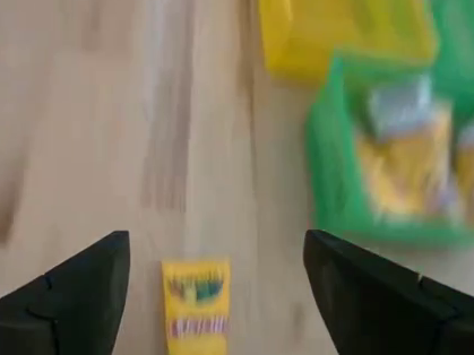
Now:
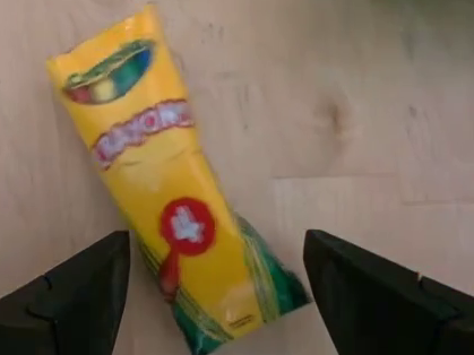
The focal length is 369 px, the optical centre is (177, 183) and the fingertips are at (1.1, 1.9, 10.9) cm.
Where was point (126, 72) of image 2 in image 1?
[204, 289]
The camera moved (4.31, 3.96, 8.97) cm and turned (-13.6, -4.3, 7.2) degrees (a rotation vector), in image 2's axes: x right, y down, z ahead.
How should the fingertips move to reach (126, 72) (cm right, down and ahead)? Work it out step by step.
Same point in image 1: (204, 289)
Lens distortion: small
Corrected for the turn = (204, 289) rotated by (13.6, 4.3, -7.2) degrees = (238, 194)
Disparity in y = 194 − 72 = 122 px
Pixels from centre = 194 − 183 = 11 px
Depth = (focal length × move down − pixels from centre × move ahead) / disparity = (369 × 3.96 − 11 × 8.97) / 122 = (1461.24 − 98.67) / 122 = 1362.57 / 122 = 11.2 cm
Right of the camera = (x − centre x) × depth / focal length = (126 − 177) × 11.2 / 369 = -1.5 cm
Down from the camera = (y − centre y) × depth / focal length = (72 − 183) × 11.2 / 369 = -3.4 cm
Offset = (right, down, depth) − fingertips = (-1.5, -3.4, 11.2) − (1.1, 1.9, 10.9) = (-2.6, -5.3, 0.3) cm
Between the fingers? no
